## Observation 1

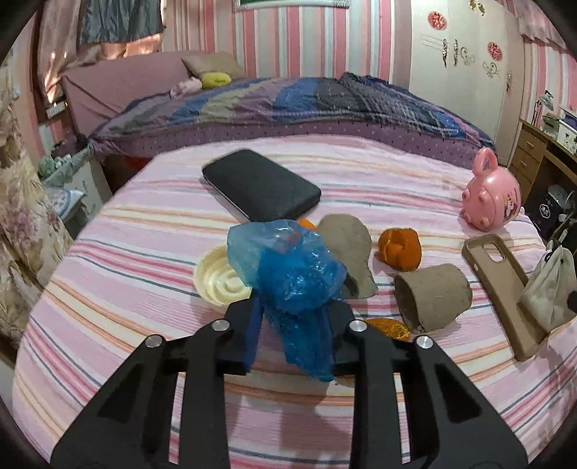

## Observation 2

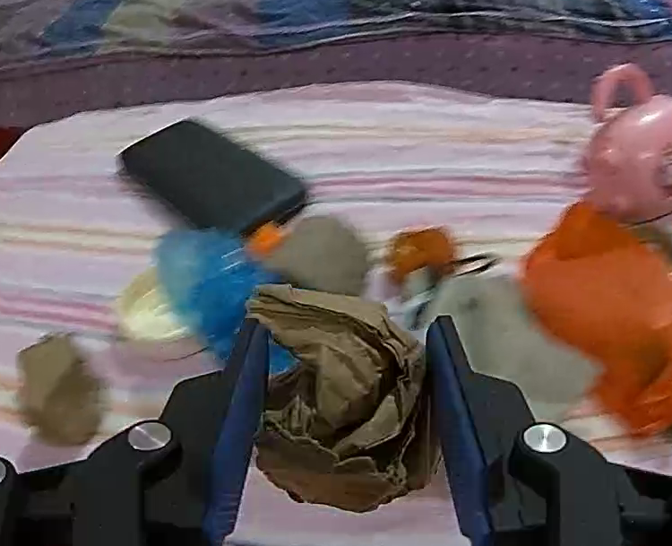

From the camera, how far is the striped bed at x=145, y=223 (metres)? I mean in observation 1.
around 0.218 m
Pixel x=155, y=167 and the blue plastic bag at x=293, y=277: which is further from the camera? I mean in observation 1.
pixel x=155, y=167
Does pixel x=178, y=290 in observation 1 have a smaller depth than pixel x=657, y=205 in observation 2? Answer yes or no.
yes
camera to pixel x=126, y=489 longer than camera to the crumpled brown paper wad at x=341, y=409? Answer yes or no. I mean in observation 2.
no
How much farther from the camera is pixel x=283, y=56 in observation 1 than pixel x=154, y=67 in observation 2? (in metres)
1.129 m
